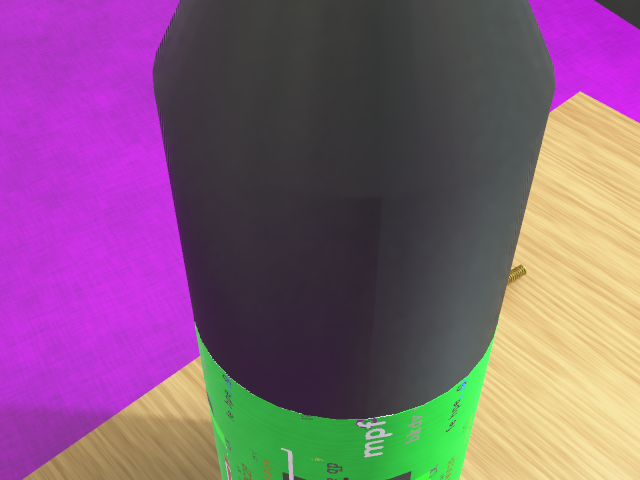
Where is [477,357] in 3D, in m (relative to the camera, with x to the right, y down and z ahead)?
(0.041, 0.031, 0.222)

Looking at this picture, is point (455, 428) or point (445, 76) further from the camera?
point (455, 428)

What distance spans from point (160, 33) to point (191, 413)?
0.322 meters

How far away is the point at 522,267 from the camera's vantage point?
1.458 feet

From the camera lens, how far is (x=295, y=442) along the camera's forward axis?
0.743 ft

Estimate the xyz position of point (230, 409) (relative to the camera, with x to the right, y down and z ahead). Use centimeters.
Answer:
(-2.5, 4.7, 23.7)

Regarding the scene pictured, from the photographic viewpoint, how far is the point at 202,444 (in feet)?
1.256

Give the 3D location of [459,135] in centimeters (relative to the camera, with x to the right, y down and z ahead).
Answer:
(2.6, -1.9, 15.8)

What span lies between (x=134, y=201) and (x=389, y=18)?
0.366m

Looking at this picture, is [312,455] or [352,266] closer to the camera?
[352,266]

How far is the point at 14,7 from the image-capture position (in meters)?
0.637

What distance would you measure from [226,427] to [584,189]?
1.049ft

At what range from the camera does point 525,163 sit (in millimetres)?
175

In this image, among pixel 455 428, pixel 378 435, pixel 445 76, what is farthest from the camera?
pixel 455 428

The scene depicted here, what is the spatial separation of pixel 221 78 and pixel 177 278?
30.2 cm

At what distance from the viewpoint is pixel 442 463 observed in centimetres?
25.2

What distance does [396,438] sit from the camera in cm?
22.4

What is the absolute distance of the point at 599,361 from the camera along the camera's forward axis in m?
0.414

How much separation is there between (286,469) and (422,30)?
0.138 metres

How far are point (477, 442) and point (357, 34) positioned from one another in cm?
27.5

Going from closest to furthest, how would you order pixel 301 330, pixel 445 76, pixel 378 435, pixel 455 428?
pixel 445 76 < pixel 301 330 < pixel 378 435 < pixel 455 428

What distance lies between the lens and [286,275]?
17.7 centimetres
